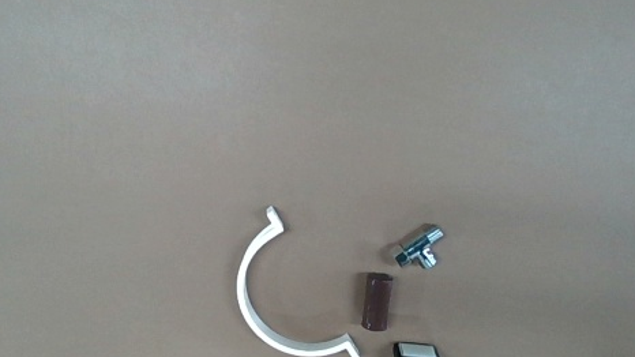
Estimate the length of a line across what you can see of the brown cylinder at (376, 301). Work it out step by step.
Real span ≈ 6.6 cm
Endpoints: (373, 330), (380, 272)
Span in pixels = √((380 - 373)² + (330 - 272)²) = 58 px
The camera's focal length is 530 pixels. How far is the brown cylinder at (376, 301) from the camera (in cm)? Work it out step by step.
Distance = focal length · real span / span in pixels = 530 · 6.6 / 58 = 60.3 cm
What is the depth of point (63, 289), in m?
0.624
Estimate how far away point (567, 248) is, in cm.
59.0
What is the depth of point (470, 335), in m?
0.618
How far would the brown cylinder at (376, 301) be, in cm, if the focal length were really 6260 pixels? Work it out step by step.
Distance = focal length · real span / span in pixels = 6260 · 6.6 / 58 = 712.3 cm
